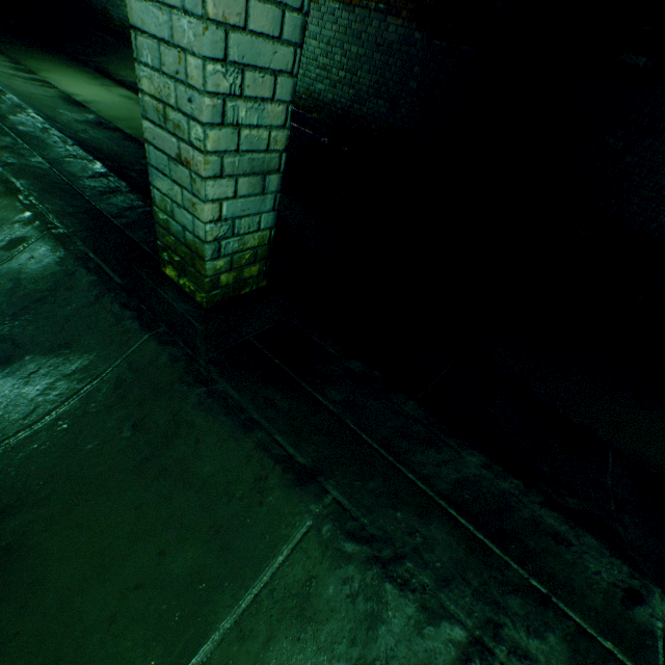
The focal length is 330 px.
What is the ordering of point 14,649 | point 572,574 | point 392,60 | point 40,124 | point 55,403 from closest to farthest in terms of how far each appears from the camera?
point 14,649, point 572,574, point 55,403, point 40,124, point 392,60

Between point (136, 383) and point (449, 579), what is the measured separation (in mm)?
1625

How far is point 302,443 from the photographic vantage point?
5.01 ft

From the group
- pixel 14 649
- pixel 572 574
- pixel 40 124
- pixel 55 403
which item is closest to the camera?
pixel 14 649

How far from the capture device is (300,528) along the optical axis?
51.4 inches

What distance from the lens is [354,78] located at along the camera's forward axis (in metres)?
5.70

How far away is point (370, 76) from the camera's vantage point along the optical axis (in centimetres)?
552

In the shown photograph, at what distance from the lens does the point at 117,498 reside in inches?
55.3

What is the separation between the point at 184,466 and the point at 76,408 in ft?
2.14

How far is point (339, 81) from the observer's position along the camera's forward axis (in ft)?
19.3

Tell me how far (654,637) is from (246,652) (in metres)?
1.53

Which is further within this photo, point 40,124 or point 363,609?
point 40,124

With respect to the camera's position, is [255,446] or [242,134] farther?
[255,446]

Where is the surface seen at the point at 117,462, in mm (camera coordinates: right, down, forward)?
(-956, 581, 1481)

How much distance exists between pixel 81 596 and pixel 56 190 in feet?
9.34

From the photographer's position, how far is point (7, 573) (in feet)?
4.00

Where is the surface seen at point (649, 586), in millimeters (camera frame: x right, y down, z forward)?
(1351, 1081, 1415)

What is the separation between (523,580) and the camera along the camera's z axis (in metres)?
1.31

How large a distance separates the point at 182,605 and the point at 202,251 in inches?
54.8

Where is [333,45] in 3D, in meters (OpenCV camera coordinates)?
(0.01, -4.93, 5.70)

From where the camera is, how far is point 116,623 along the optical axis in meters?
1.17

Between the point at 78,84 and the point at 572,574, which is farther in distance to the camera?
the point at 78,84

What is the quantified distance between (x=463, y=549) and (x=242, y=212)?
5.64ft
